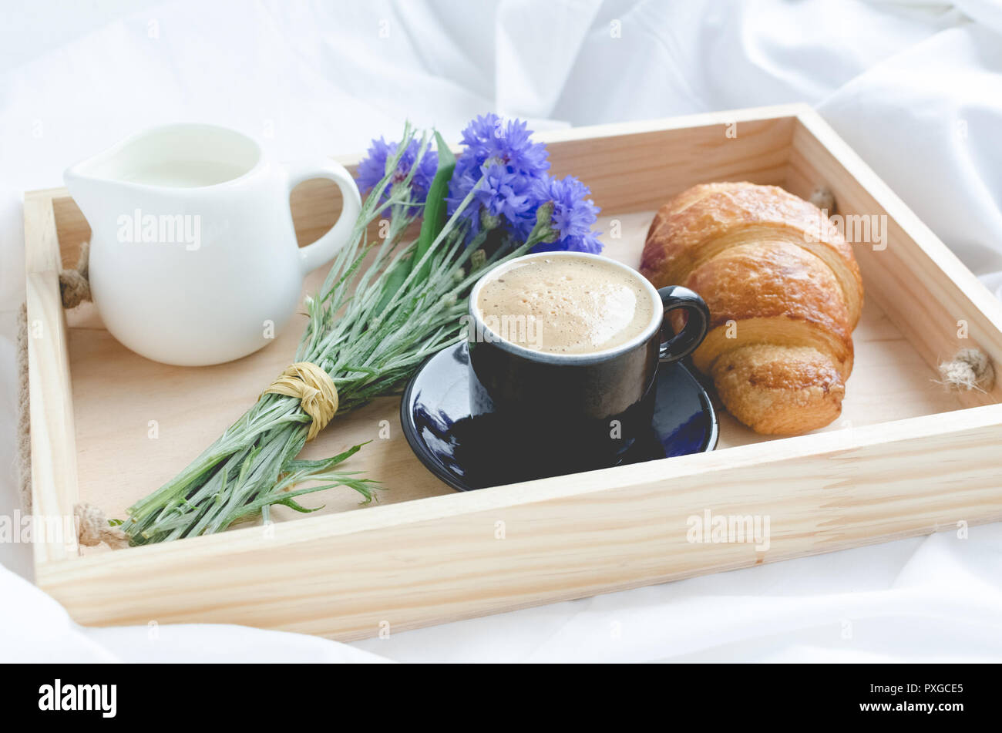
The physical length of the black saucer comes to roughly 0.12 meters.
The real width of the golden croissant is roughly 0.08 meters.
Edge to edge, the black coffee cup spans 0.08 meters.
